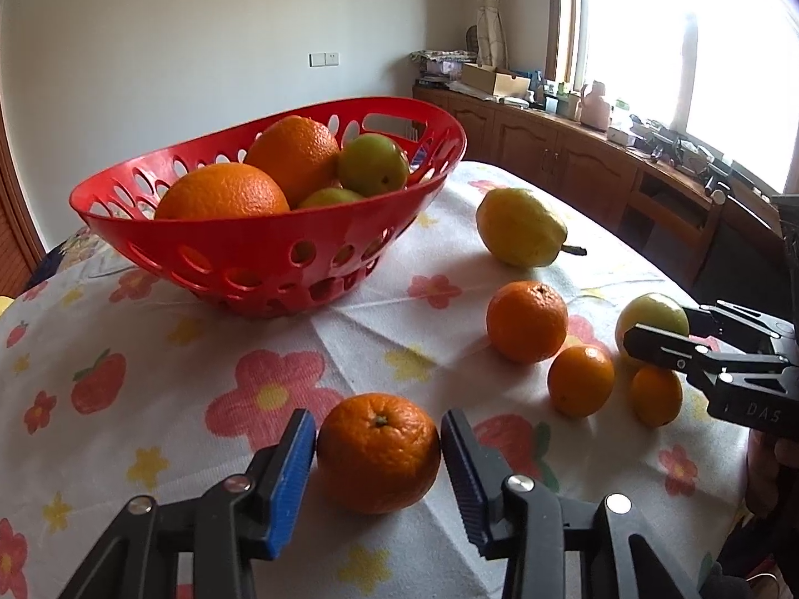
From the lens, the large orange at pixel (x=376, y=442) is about 102mm away.
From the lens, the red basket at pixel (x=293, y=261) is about 134mm away.
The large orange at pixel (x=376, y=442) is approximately 42mm in width.
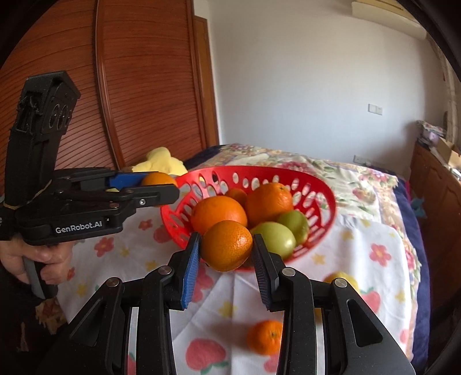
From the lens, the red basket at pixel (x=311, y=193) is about 268mm away.
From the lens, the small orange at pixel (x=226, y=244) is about 101mm away.
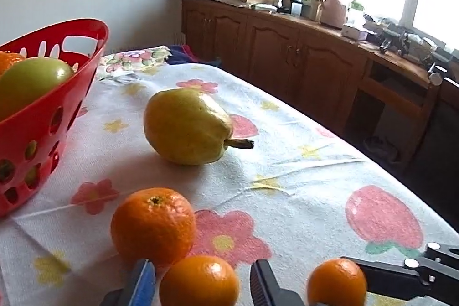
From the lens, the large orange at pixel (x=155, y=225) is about 130mm away.
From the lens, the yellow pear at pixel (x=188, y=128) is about 186mm away.
